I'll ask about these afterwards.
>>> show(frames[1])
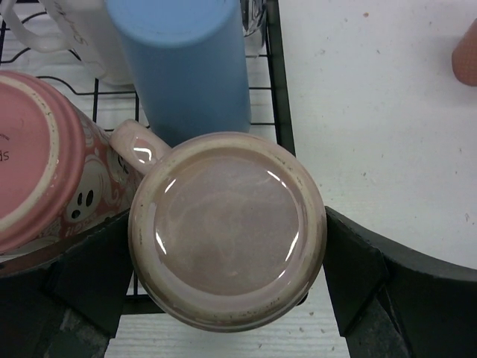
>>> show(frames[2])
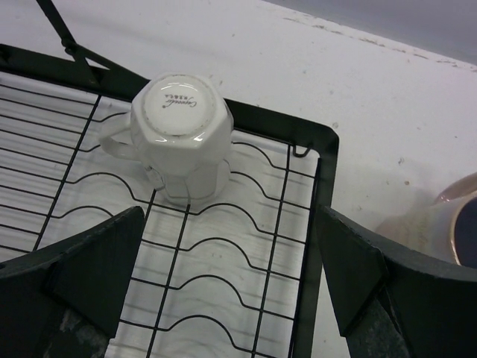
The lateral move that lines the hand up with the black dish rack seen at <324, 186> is 0.088 m to the right.
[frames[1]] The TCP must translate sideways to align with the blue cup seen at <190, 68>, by 0.016 m to the left.
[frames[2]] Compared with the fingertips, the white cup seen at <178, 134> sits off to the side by 0.032 m to the left.
